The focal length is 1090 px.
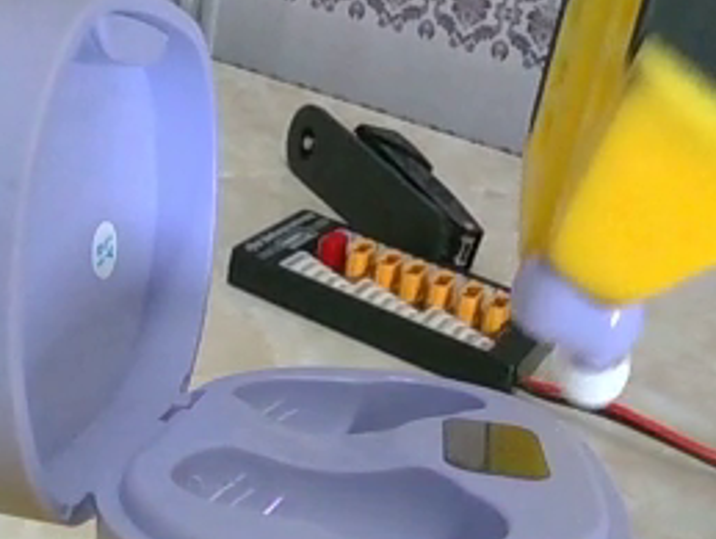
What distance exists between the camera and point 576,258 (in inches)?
6.42

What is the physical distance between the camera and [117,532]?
72mm

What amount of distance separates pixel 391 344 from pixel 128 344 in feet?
1.214

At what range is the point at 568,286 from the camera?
0.550 feet

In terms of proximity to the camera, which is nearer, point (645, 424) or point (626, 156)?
point (626, 156)

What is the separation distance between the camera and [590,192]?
0.156 metres

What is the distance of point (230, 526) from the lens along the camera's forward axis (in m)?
0.071

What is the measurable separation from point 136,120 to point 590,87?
9.9 centimetres

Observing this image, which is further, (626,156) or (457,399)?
(626,156)

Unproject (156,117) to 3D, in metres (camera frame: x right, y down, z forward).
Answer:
(-0.020, -0.015, 0.106)

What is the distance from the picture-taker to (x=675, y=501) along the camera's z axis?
414 mm

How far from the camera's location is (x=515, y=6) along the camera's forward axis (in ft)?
2.596

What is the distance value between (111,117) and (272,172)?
0.540 metres

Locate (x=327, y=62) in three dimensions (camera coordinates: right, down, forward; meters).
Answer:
(-0.024, -0.167, 0.872)

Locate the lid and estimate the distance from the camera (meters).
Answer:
(51, 283), 0.089 meters

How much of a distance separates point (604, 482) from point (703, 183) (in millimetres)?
73

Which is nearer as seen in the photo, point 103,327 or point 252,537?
point 252,537

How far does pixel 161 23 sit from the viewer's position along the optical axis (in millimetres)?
93
